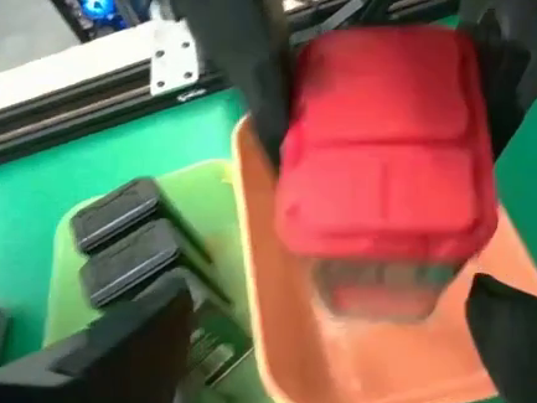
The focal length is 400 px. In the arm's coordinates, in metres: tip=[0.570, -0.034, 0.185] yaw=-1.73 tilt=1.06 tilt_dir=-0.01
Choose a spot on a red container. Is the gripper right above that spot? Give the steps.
Red container: at (386, 215)
Spot straight below the gripper: (329, 297)
Error right in the image: about 0.017 m
Error up in the image: about 0.001 m
Image right, in the arm's axes = (cos(yaw), sin(yaw)) = (cos(-1.73), sin(-1.73)) = (-0.159, -0.987)
Image up, in the arm's axes = (-sin(yaw), cos(yaw)) = (0.987, -0.159)
Move = error right * image right + error up * image up = 0.017 * (-0.159, -0.987) + 0.001 * (0.987, -0.159) = (-0.002, -0.017) m
Goal = tip + move = (0.570, -0.034) + (-0.002, -0.017) = (0.568, -0.051) m
Distance to move = sqrt((-0.002)^2 + (-0.017)^2) = 0.017 m
Lined up (within 0.02 m)? 0.017 < 0.02, so yes
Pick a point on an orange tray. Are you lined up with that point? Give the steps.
Orange tray: at (354, 372)
Spot straight below the gripper: (329, 297)
Error right in the image: about -0.011 m, after correcting for the viewing angle (in raw pixels, the point is right of the landing spot)
Error up in the image: about 0.033 m, after correcting for the viewing angle (in raw pixels, the point is below the landing spot)
Image right, in the arm's axes = (cos(yaw), sin(yaw)) = (cos(-1.73), sin(-1.73)) = (-0.159, -0.987)
Image up, in the arm's axes = (-sin(yaw), cos(yaw)) = (0.987, -0.159)
Move = error right * image right + error up * image up = -0.011 * (-0.159, -0.987) + 0.033 * (0.987, -0.159) = (0.034, 0.006) m
Goal = tip + move = (0.570, -0.034) + (0.034, 0.006) = (0.604, -0.028) m
Distance to move = sqrt(0.034^2 + 0.006^2) = 0.035 m
Lined up (within 0.02 m)? 0.035 >= 0.02, so no
